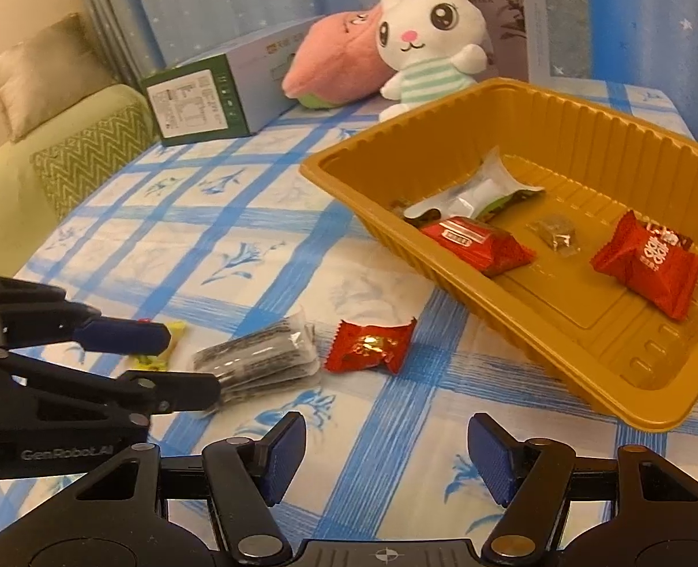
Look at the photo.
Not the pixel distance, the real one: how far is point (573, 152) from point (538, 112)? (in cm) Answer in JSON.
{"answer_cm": 5}
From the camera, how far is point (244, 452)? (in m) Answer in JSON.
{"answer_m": 0.09}
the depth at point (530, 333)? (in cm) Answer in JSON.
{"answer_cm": 15}
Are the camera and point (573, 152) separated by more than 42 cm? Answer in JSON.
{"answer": false}
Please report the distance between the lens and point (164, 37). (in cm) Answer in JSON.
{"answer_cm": 116}
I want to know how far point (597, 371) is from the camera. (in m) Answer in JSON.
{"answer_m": 0.13}
